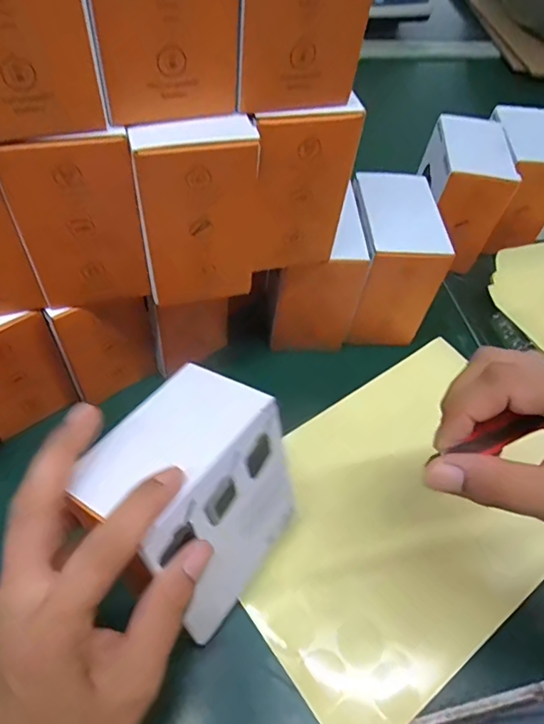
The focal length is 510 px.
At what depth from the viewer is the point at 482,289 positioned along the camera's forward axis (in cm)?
50.5

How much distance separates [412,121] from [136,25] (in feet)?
2.339

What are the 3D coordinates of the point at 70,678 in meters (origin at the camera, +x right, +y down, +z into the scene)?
(-0.078, 0.123, 0.199)

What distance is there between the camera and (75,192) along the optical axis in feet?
0.851

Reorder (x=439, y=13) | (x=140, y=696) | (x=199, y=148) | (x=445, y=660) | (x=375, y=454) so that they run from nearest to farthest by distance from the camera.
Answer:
(x=140, y=696)
(x=199, y=148)
(x=445, y=660)
(x=375, y=454)
(x=439, y=13)

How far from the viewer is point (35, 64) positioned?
21.0cm

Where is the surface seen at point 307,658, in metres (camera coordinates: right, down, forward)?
(0.023, 0.188, 0.324)

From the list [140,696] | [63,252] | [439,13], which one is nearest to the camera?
[140,696]

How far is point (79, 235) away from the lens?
0.280 m

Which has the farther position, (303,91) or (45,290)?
(45,290)

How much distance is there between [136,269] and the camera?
1.012 ft

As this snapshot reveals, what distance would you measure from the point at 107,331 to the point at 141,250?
0.273 ft

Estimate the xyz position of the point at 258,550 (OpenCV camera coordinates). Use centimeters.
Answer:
(-0.8, 11.5, 31.2)

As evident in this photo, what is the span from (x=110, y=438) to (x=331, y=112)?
0.205 metres

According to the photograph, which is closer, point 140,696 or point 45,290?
point 140,696

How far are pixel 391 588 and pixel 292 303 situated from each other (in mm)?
219

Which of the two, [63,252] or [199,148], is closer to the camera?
[199,148]

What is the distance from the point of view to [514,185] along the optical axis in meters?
0.445

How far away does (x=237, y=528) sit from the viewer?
0.277 metres

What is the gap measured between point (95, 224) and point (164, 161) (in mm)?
58

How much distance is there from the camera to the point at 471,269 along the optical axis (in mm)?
544

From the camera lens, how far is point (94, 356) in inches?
14.55

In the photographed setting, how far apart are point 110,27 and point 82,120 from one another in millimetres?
41
